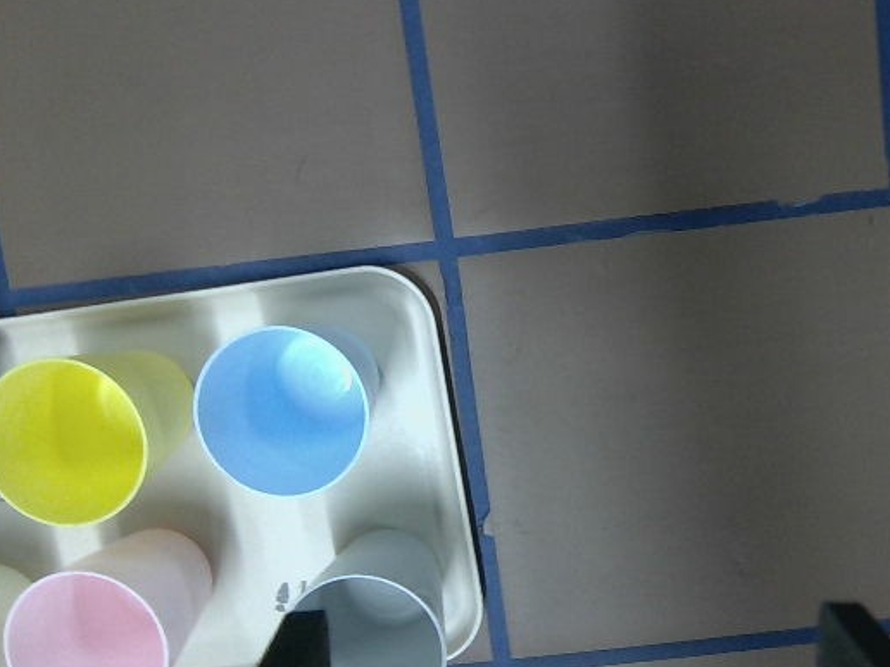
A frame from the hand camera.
* **the yellow cup distance from fingertips:** 13.1 in
